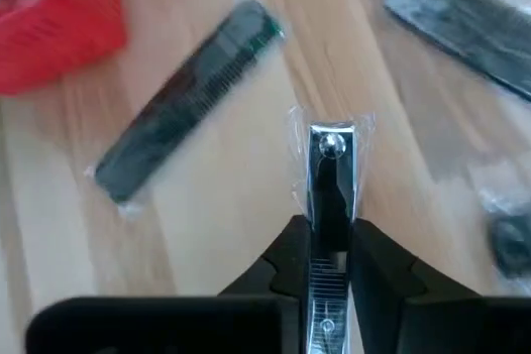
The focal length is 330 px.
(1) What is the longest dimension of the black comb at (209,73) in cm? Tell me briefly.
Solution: 12.8 centimetres, roughly.
